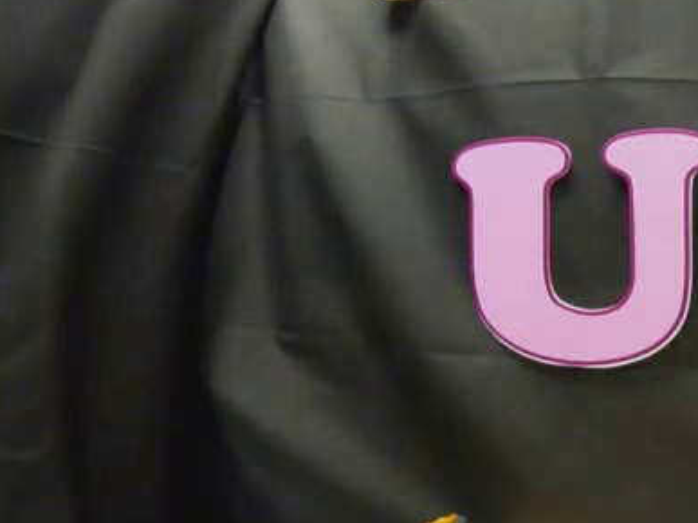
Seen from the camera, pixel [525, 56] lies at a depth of 73.0 centimeters.
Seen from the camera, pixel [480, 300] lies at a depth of 69.2 centimeters.
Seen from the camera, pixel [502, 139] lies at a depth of 71.6 centimeters.
